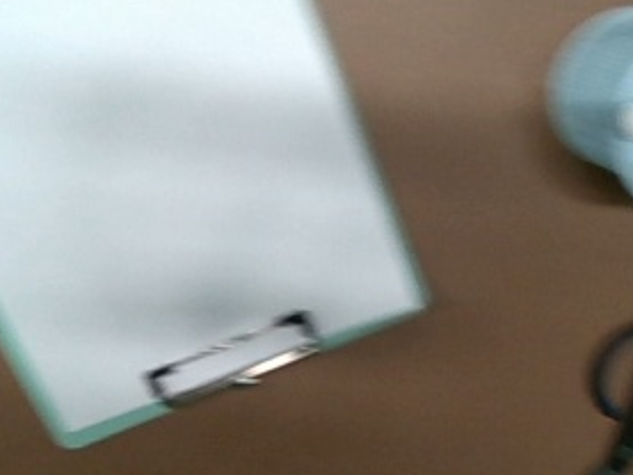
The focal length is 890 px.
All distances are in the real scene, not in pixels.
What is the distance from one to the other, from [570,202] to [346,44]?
145 millimetres

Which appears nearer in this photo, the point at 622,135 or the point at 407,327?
the point at 622,135

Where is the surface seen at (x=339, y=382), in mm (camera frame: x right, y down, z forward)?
(13, 82, 495)

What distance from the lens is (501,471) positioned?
0.515 meters

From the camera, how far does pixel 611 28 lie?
1.405 feet

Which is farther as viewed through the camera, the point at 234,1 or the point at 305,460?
the point at 305,460

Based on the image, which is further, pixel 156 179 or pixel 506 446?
pixel 506 446

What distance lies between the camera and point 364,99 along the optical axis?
0.456 metres

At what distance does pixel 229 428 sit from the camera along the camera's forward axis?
19.64 inches

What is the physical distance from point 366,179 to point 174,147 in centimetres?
10.0

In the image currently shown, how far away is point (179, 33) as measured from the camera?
0.441 metres

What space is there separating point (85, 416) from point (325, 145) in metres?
0.203

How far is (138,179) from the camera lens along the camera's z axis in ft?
1.502

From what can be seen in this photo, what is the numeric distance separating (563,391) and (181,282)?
22.5 centimetres

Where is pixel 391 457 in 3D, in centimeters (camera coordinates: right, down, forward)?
(4.4, 12.9, 50.9)

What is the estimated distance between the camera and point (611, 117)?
38.0 centimetres

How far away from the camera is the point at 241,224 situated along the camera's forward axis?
0.466m
